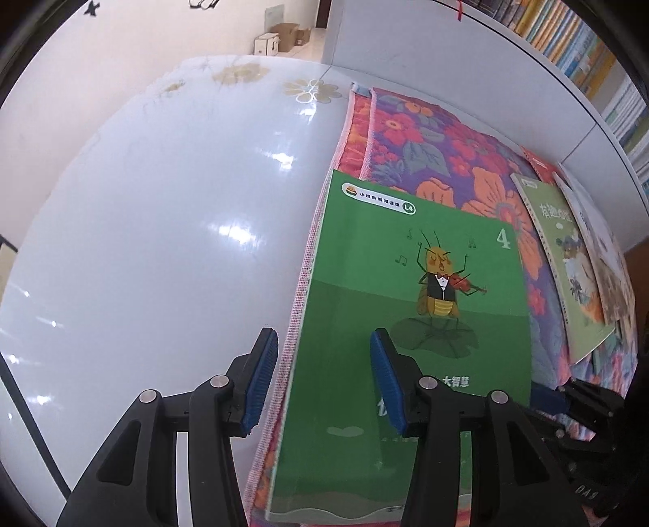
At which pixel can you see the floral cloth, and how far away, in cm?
[446,162], 20.5 cm

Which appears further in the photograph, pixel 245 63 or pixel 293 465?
pixel 245 63

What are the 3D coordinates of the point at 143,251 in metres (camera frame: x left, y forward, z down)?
(0.126, 0.144, -0.013)

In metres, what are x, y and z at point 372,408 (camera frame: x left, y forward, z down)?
(-0.025, 0.110, 0.069)

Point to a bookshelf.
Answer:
[587, 53]

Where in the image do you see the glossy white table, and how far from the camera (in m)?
[162,243], 0.148 m

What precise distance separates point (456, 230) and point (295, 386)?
0.494 feet

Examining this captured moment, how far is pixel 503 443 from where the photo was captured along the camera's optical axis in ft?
0.14

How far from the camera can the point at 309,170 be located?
18.9 centimetres

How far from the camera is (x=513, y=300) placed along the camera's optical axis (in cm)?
14.4

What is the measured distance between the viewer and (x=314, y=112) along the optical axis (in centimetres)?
22.9

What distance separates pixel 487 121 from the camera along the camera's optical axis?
1.000ft

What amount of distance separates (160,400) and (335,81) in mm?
380

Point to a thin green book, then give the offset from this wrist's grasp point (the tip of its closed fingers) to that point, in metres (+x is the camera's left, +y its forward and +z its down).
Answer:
(405, 324), offset (-0.047, 0.001, -0.004)

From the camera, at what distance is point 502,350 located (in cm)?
12.9

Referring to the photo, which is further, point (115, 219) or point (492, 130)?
point (492, 130)

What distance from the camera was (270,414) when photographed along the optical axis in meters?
0.11

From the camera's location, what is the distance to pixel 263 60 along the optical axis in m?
0.29

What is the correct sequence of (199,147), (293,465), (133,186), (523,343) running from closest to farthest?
(293,465)
(523,343)
(133,186)
(199,147)

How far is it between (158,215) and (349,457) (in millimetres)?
201

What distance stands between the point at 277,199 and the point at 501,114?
418 millimetres
